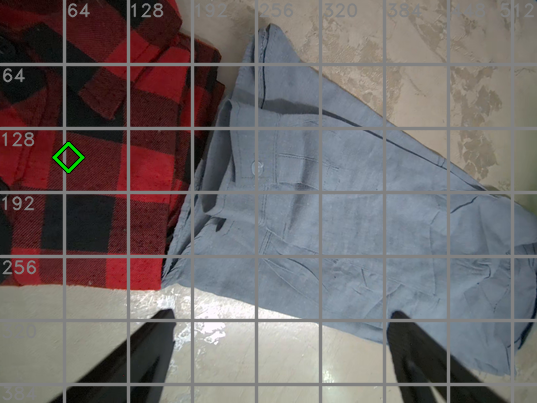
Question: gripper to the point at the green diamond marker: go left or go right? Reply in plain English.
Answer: Measured against the claw, the point at the green diamond marker lies left.

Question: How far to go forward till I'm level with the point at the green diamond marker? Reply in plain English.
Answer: The remaining forward travel before the fingers are even with the point at the green diamond marker is 8.7 cm.

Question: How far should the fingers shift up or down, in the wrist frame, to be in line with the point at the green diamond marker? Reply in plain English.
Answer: In the wrist view, the vertical jog that puts the tool tip in line with the point at the green diamond marker is 4.1 cm up.

